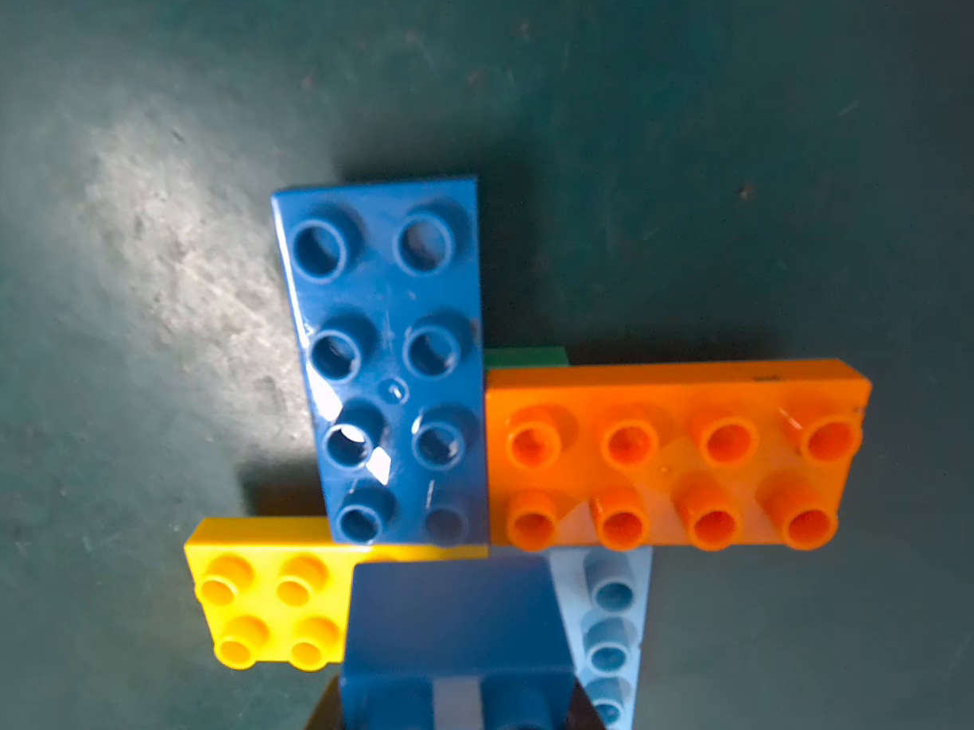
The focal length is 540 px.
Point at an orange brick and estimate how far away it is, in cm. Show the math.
Pixel: (675, 457)
Edges: (487, 462), (855, 453)
Apparent size = √((855 - 487)² + (462 - 453)²) = 368 px
Actual size ≈ 6.4 cm
Distance = focal length × actual size / apparent size = 540 × 6.4 / 368 = 9.4 cm
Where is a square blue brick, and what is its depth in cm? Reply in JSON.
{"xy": [452, 628], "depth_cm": 8.3}
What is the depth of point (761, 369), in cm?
9.7
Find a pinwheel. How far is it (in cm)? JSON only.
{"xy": [480, 465], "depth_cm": 10.0}
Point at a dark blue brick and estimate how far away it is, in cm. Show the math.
Pixel: (385, 358)
Edges: (373, 184), (393, 544)
Apparent size = √((393 - 373)² + (544 - 184)²) = 361 px
Actual size ≈ 6.3 cm
Distance = focal length × actual size / apparent size = 540 × 6.3 / 361 = 9.4 cm
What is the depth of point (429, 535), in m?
0.10
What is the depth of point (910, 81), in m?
0.09
